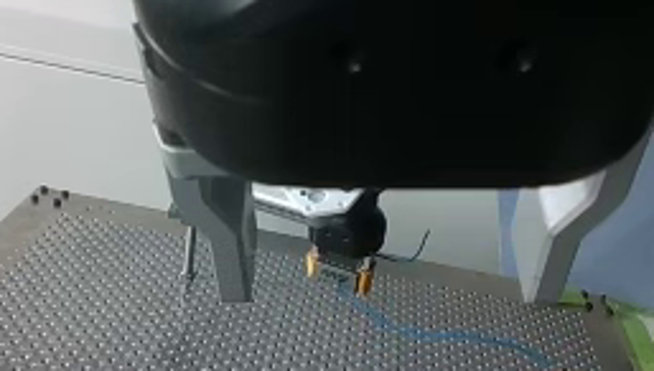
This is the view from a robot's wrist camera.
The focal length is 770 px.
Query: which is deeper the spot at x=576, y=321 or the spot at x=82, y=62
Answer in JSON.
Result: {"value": "spot at x=82, y=62"}
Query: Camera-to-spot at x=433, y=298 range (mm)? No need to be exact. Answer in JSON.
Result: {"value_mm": 1002}
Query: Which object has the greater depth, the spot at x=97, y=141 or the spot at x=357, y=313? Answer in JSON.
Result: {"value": "spot at x=97, y=141"}
